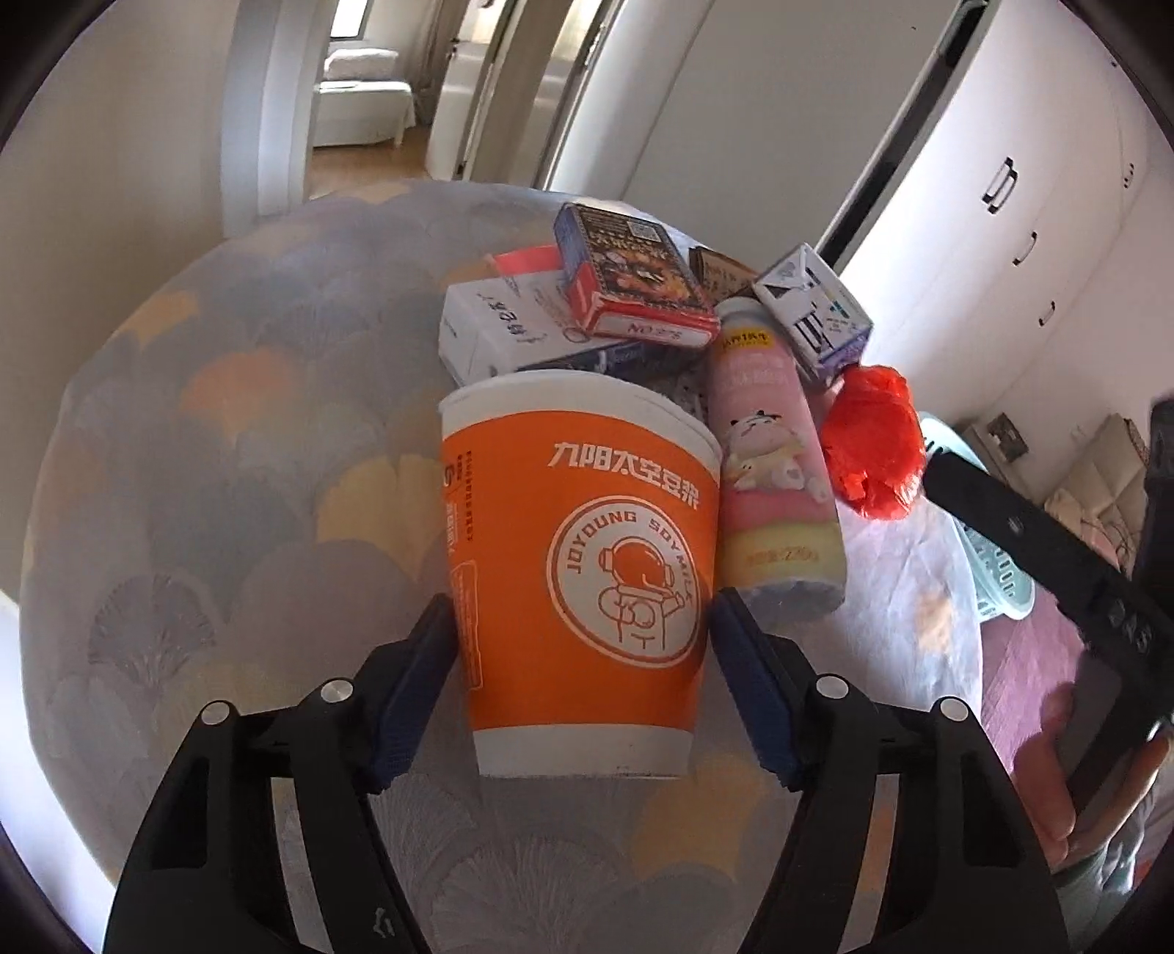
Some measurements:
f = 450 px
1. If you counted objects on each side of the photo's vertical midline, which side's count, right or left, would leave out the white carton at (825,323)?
left
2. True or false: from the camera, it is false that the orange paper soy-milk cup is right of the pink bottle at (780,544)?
true
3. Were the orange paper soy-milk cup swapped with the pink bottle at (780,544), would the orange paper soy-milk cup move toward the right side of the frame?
yes
